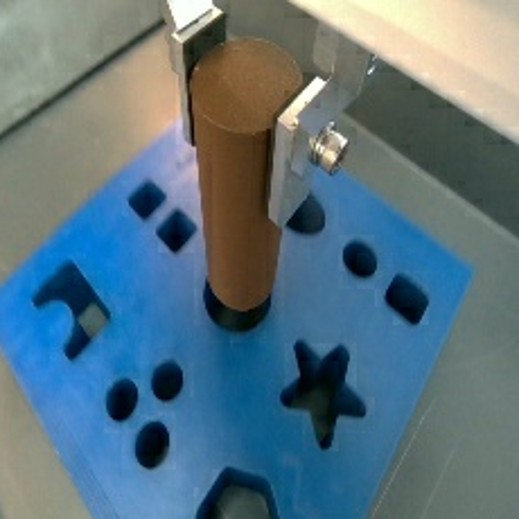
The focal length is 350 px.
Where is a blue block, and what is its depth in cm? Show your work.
Pixel: (150, 407)
Opposite edges: (29, 260), (403, 428)
Size in the image = sqrt((403 - 29)**2 + (428 - 260)**2) = 410 px
Actual size ~ 24.4 cm
Depth = focal length * actual size / size in the image = 350 * 24.4 / 410 = 20.8 cm
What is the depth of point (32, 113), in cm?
38.1
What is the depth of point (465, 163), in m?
0.30
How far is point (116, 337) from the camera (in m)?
0.21
